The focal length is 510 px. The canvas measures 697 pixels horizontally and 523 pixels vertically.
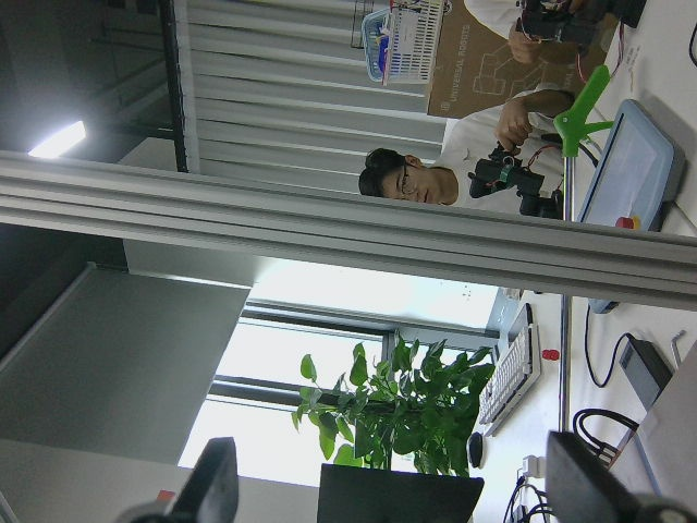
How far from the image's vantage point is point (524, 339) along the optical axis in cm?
119.3

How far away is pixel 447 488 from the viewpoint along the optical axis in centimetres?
99.2

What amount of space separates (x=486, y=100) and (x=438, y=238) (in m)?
2.138

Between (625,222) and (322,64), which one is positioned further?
(322,64)

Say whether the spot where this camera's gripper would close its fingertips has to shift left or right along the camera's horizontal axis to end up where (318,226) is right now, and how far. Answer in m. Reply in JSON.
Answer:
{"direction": "left", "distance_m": 0.039}

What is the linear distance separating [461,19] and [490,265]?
2118mm

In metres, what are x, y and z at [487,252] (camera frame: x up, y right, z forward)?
(0.008, 0.116, 0.431)

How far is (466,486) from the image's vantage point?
986mm

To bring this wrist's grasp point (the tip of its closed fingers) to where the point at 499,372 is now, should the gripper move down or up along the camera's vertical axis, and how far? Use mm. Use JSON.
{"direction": "down", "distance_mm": 237}

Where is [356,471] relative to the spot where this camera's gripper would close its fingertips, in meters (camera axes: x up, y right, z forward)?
(-0.345, -0.001, 0.813)

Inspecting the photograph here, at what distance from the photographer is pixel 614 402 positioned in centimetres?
78.8

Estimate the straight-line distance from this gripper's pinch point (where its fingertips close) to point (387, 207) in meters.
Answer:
0.291

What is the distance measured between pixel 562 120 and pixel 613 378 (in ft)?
1.433

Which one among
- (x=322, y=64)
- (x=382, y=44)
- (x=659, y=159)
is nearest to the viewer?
(x=659, y=159)

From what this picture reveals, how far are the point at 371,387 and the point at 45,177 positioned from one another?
9.808 ft

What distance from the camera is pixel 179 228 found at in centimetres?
44.8

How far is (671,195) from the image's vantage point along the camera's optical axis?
0.684m

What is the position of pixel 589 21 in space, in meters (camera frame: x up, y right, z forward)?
(0.443, 0.440, 0.930)

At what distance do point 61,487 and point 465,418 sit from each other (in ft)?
7.227

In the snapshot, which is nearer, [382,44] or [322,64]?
[382,44]

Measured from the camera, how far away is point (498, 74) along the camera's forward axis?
2.314 meters

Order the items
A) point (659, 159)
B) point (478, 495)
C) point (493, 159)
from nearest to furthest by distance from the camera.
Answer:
1. point (659, 159)
2. point (478, 495)
3. point (493, 159)

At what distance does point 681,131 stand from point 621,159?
11.0 cm

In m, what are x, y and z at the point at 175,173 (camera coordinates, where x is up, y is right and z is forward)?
(0.077, -0.153, 0.444)

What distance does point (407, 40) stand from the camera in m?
2.393

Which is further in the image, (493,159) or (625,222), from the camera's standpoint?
(493,159)

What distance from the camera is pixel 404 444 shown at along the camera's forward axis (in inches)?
117.25
